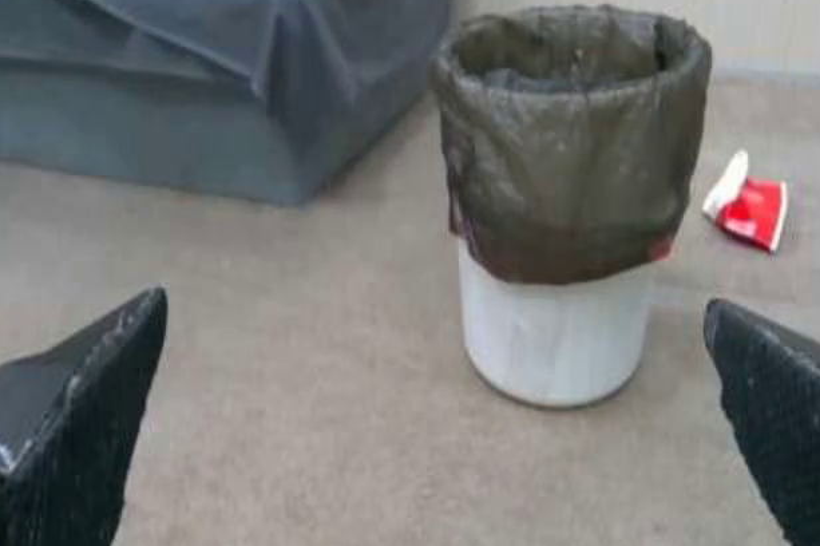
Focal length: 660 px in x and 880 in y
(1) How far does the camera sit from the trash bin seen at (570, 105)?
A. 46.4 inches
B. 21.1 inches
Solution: B.
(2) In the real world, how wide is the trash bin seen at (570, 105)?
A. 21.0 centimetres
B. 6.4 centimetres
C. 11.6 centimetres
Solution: A.
